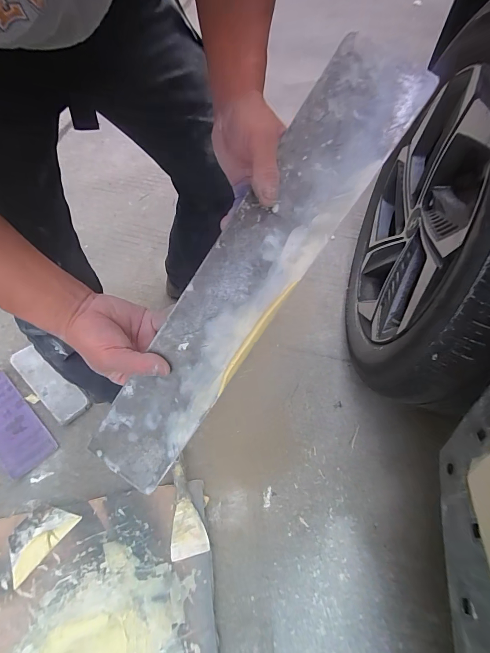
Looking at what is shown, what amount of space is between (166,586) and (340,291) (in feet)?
2.644

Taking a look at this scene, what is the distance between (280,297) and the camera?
306mm

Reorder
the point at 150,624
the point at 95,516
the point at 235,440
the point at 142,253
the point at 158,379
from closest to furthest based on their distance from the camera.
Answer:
1. the point at 158,379
2. the point at 150,624
3. the point at 95,516
4. the point at 235,440
5. the point at 142,253

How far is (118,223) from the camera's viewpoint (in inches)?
42.30

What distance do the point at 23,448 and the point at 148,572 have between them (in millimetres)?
379

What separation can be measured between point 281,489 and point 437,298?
1.671 ft

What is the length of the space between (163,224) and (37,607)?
1006 millimetres

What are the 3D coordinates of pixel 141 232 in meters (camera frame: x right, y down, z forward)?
(-0.345, -0.316, 1.076)

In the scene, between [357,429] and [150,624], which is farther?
[357,429]

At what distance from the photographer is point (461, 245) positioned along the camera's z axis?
42.0 centimetres

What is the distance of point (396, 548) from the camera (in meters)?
0.658

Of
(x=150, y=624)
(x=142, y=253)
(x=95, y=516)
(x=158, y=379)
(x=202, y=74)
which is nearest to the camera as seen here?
(x=158, y=379)

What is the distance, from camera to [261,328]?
311 mm

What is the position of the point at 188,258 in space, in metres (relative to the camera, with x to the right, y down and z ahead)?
(-0.124, -0.151, 0.714)

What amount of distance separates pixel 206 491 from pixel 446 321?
0.566 metres

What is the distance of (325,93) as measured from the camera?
284 mm

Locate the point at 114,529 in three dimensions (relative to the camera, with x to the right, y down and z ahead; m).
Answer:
(-0.257, 0.399, 0.633)

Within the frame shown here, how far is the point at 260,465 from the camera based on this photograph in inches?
28.81

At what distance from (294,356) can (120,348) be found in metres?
0.602

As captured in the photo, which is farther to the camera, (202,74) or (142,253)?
(142,253)

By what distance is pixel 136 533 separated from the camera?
0.631 m

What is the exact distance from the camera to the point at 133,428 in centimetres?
34.2

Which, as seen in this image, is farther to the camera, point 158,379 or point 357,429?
point 357,429
